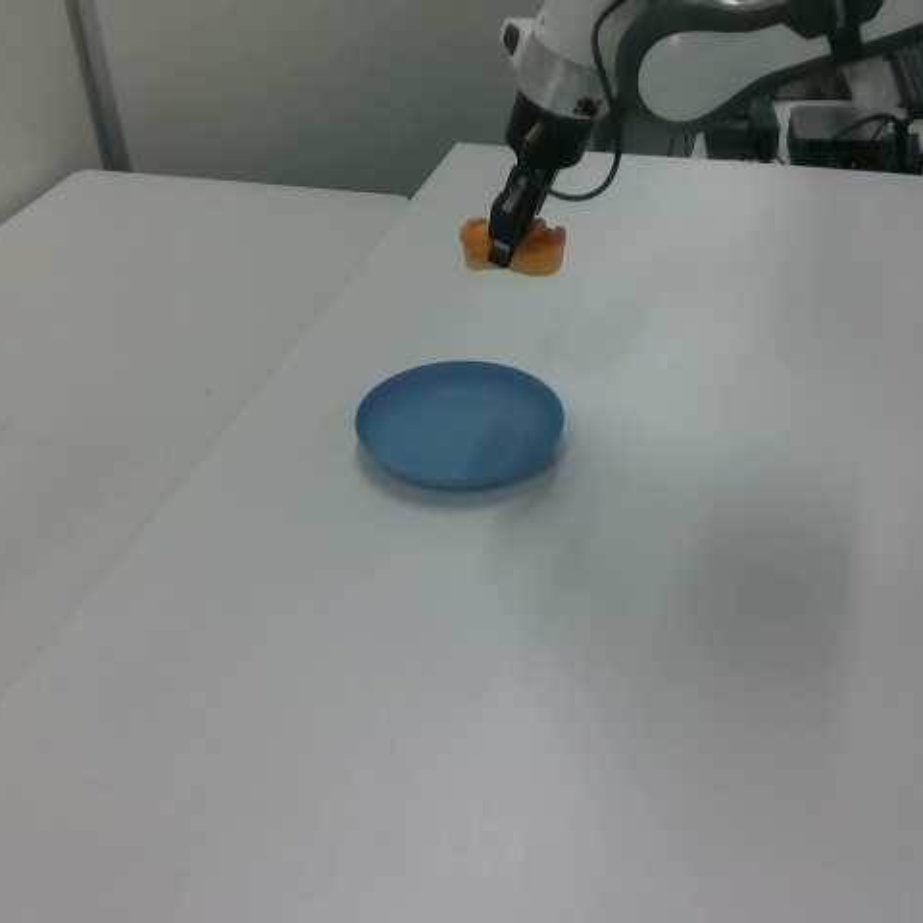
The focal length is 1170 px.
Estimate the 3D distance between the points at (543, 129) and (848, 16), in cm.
27.9
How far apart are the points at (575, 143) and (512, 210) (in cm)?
8.0
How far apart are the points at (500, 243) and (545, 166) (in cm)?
10.6
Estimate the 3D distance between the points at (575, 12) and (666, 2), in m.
0.088
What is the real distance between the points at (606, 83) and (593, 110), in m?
0.024
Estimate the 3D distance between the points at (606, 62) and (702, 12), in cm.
13.1
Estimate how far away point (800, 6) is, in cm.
82.8
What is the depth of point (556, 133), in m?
1.027
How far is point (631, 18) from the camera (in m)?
0.950
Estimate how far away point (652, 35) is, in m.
0.866
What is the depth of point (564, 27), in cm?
96.4
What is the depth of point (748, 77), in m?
0.861
